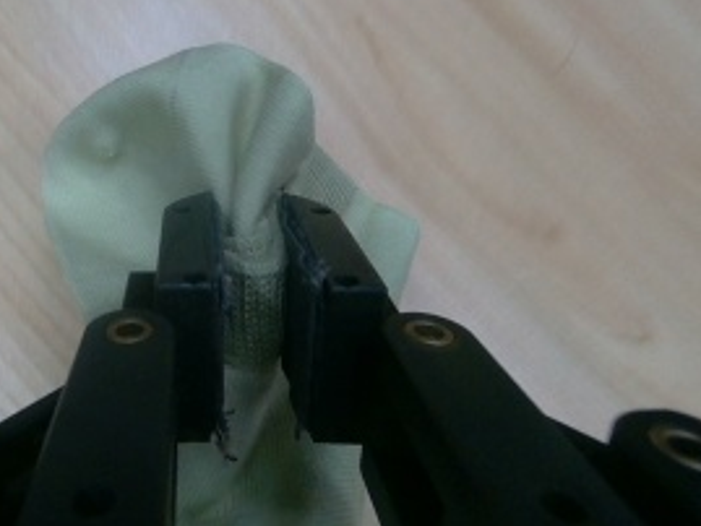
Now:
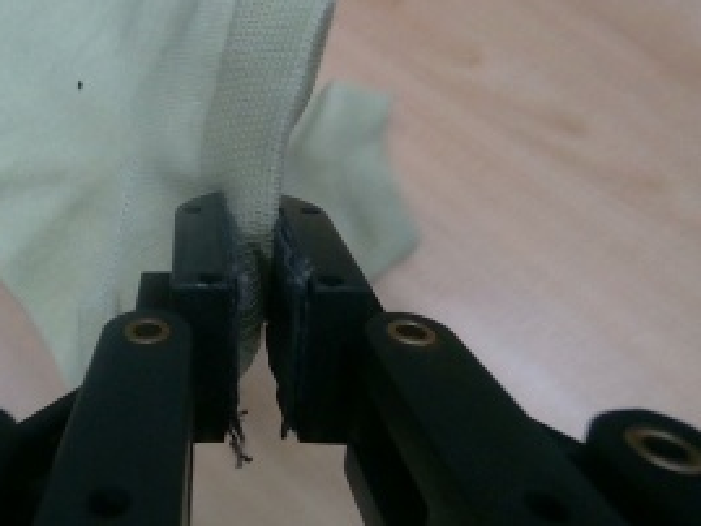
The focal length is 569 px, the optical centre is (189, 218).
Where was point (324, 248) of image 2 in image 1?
on the gripper
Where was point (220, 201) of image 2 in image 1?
on the gripper
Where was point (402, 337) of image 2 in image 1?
on the gripper
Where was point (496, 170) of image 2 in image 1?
hidden
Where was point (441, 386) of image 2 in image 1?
on the gripper
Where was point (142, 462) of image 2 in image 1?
on the gripper
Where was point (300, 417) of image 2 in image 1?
on the gripper
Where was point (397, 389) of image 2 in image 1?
on the gripper
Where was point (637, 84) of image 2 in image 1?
out of view
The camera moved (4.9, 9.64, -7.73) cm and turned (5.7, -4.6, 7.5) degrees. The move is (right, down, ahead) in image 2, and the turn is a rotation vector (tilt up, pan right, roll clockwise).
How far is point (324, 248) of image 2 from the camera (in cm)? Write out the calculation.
In image 1: it moves with the camera, so can't triangulate
Estimated depth ≈ 8.3 cm
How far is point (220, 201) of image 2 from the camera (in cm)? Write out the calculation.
In image 1: it moves with the camera, so can't triangulate
Estimated depth ≈ 10.0 cm
